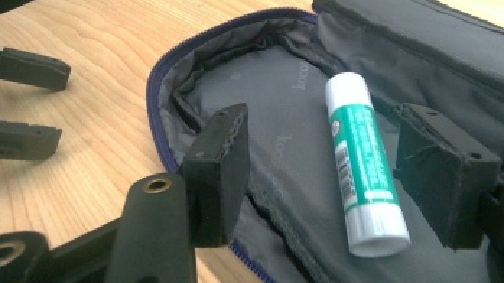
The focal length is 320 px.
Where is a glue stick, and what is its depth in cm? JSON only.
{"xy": [360, 168], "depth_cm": 14.5}
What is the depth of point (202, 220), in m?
0.07
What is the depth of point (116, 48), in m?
0.28
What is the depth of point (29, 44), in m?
0.30
